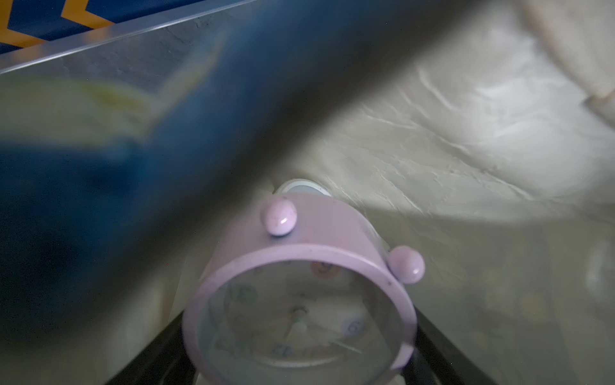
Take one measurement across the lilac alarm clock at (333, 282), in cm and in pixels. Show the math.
Actual size ≈ 6.9 cm
Edges: (199, 282), (417, 282)
Size in the image = 417 − 199 = 218 px
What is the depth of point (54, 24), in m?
0.278
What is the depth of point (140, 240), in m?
0.241
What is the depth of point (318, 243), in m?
0.063
